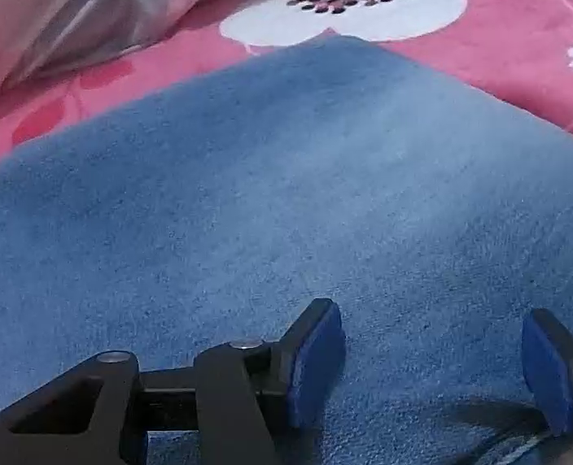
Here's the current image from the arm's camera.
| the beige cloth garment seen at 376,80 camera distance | Beige cloth garment not found |
